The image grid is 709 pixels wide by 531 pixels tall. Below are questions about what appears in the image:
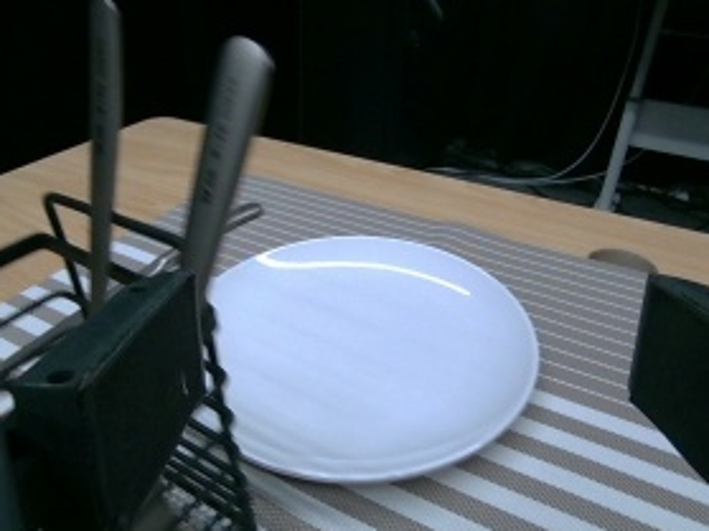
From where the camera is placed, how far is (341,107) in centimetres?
155.0

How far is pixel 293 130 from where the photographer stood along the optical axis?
1486 mm

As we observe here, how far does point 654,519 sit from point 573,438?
0.159ft

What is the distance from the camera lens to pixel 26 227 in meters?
0.45

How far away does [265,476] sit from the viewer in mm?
255

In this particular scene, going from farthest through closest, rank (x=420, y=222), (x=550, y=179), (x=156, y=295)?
(x=550, y=179) → (x=420, y=222) → (x=156, y=295)

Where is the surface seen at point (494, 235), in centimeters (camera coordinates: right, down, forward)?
(11.1, -2.4, 43.6)

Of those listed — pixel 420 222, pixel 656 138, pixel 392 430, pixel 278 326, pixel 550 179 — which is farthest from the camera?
pixel 550 179

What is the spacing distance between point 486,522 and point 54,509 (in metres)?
0.21

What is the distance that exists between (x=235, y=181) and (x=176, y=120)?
58.4 centimetres

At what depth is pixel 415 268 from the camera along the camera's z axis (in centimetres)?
37.8

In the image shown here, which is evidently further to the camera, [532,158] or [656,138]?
[532,158]

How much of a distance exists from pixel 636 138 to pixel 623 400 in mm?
1569

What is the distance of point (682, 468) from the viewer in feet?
0.83

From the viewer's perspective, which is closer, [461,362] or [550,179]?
[461,362]

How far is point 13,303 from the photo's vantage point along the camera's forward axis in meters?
0.37

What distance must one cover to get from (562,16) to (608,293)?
1.72 meters

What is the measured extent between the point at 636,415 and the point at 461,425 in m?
0.10

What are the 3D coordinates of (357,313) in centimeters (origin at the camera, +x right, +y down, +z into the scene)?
(0.2, 3.0, 34.6)

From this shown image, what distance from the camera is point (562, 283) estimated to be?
0.38 meters

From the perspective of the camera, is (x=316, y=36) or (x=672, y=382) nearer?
(x=672, y=382)

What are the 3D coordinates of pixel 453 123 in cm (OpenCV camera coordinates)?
(37.8, -54.2, 208.8)

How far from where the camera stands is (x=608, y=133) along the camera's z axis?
183.6 cm
